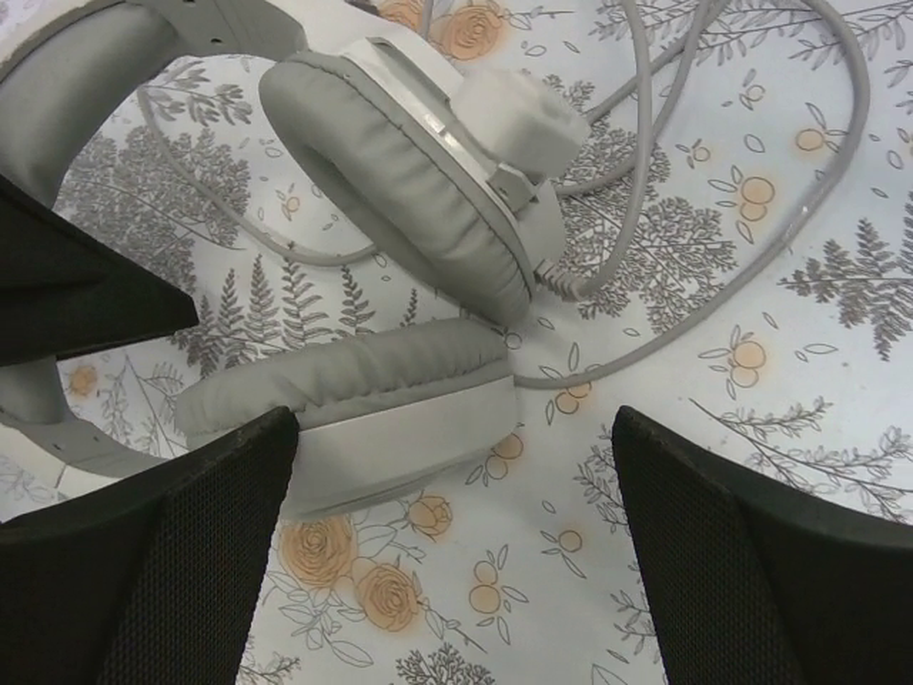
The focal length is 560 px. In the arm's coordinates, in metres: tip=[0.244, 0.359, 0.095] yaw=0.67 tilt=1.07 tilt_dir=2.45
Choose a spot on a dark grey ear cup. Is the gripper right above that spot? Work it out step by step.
Dark grey ear cup: at (353, 377)
Where the gripper would land: (486, 423)
Error right in the image ≈ -0.025 m
Error up in the image ≈ 0.012 m
Image right, in the arm's axes = (cos(yaw), sin(yaw)) = (cos(0.67), sin(0.67)) = (0.784, 0.621)
Image up, in the arm's axes = (-sin(yaw), cos(yaw)) = (-0.621, 0.784)
Move = error right × image right + error up × image up = -0.025 × (0.784, 0.621) + 0.012 × (-0.621, 0.784) = (-0.027, -0.006) m
Target = tip + move = (0.244, 0.359) + (-0.027, -0.006) = (0.217, 0.353) m
Distance to move = √((-0.027)² + (-0.006)²) = 0.028 m
Lined up (within 0.02 m)? 0.028 ≥ 0.02, so no
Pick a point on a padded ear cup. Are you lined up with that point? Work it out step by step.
Padded ear cup: at (375, 163)
Where the gripper would land: (486, 423)
Error right in the image ≈ -0.015 m
Error up in the image ≈ 0.068 m
Image right, in the arm's axes = (cos(yaw), sin(yaw)) = (cos(0.67), sin(0.67)) = (0.784, 0.621)
Image up, in the arm's axes = (-sin(yaw), cos(yaw)) = (-0.621, 0.784)
Move = error right × image right + error up × image up = -0.015 × (0.784, 0.621) + 0.068 × (-0.621, 0.784) = (-0.054, 0.044) m
Target = tip + move = (0.244, 0.359) + (-0.054, 0.044) = (0.190, 0.403) m
Distance to move = √((-0.054)² + 0.044²) = 0.070 m
Lined up (within 0.02 m)? 0.070 ≥ 0.02, so no
